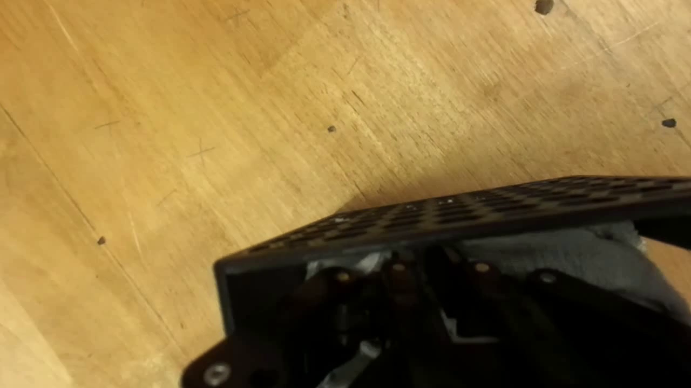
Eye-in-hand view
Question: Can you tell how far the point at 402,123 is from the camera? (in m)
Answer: Approximately 0.230 metres.

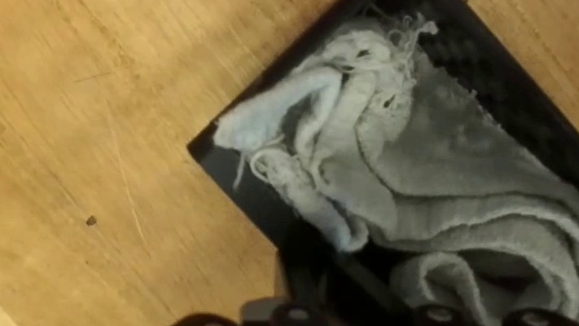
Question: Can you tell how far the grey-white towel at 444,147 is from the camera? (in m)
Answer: Approximately 0.207 metres.

